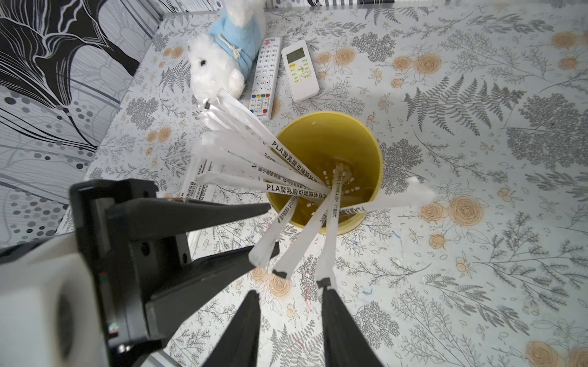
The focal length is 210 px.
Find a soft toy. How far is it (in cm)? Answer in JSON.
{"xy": [223, 51], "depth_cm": 38.3}
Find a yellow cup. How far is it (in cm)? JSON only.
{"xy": [327, 138], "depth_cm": 24.8}
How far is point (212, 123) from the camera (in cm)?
17.9
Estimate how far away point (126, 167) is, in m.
0.510
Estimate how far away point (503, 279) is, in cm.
25.5
